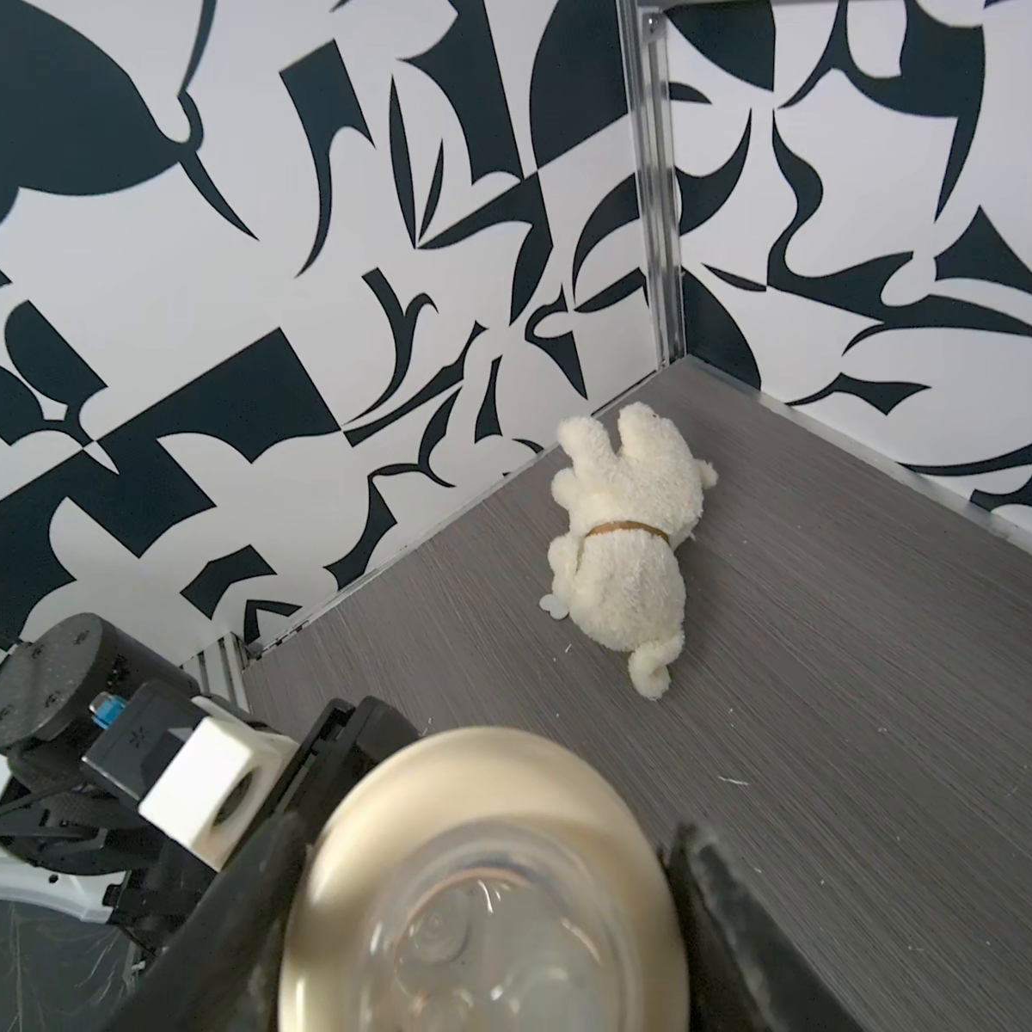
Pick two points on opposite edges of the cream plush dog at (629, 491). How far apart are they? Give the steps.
Real span: about 23.5 cm
Edge pixels: (599, 643), (647, 406)
Apparent span = sqrt((647 - 599)^2 + (643 - 406)^2) = 242 px
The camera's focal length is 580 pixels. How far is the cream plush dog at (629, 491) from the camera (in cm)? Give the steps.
Distance = focal length * real span / apparent span = 580 * 23.5 / 242 = 56.3 cm
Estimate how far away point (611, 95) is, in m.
0.639
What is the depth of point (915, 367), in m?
0.558
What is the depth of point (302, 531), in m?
0.740
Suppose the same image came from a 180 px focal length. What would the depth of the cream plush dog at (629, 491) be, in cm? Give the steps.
Distance = focal length * real span / apparent span = 180 * 23.5 / 242 = 17.5 cm
